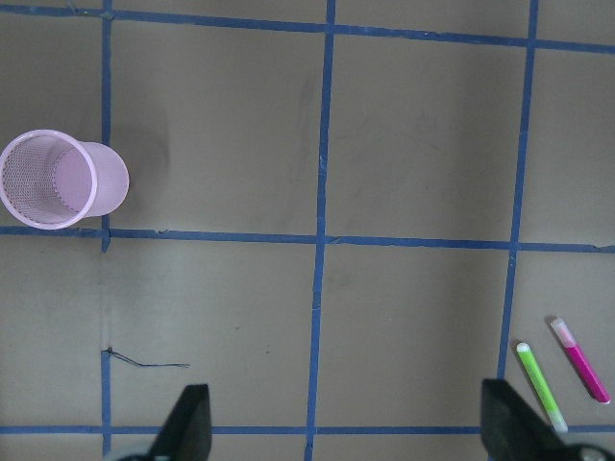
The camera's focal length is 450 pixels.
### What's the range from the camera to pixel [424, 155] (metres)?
0.53 meters

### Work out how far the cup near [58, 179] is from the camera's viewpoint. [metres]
0.49 meters

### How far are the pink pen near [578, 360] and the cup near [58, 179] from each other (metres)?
0.66 meters

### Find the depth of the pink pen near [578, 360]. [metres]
0.56 meters

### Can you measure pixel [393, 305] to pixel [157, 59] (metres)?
0.39 meters

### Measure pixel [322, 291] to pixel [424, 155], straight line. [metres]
0.20 meters

